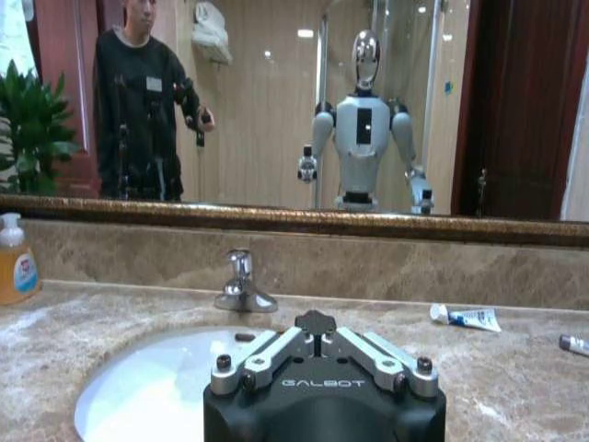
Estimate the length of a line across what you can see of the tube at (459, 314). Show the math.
True size ≈ 16.2 cm
Endpoints: (430, 310), (496, 320)
Size in the image = √((496 − 430)² + (320 − 310)²) = 67 px
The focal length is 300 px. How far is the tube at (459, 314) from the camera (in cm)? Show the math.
Depth = focal length × true size / size in the image = 300 × 16.2 / 67 = 72.5 cm
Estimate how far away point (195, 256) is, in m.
0.80
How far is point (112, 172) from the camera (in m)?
1.48
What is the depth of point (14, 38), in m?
1.17
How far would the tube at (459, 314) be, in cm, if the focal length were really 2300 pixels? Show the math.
Depth = focal length × true size / size in the image = 2300 × 16.2 / 67 = 556.1 cm
